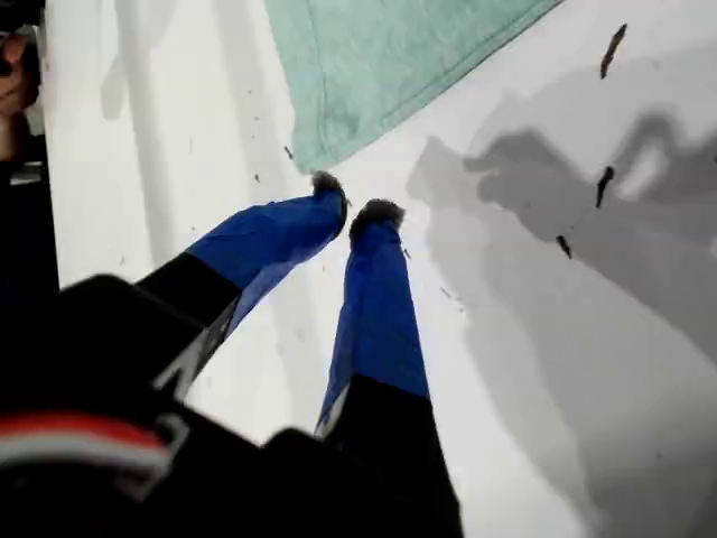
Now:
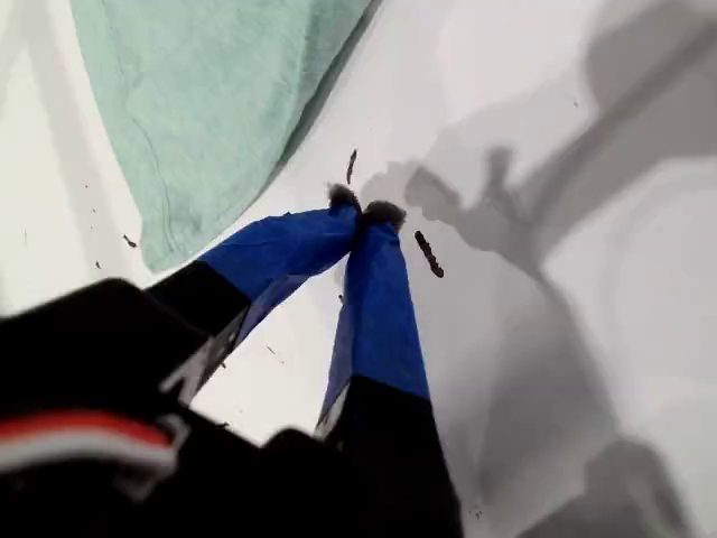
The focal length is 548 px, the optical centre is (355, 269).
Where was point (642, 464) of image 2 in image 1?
out of view
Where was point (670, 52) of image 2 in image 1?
out of view
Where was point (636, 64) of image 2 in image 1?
out of view
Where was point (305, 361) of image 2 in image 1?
[497, 333]
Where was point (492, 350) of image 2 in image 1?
out of view
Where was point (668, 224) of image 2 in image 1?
out of view
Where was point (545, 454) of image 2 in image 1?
out of view
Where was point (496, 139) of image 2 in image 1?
out of view
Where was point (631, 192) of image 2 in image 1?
out of view
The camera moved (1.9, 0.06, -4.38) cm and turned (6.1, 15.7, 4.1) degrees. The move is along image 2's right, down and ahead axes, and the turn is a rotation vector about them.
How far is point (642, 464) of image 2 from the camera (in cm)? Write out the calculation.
In image 1: out of view, so can't triangulate
Estimated depth ≈ 15.3 cm
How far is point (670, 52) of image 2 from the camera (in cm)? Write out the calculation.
In image 1: out of view, so can't triangulate
Estimated depth ≈ 13.3 cm
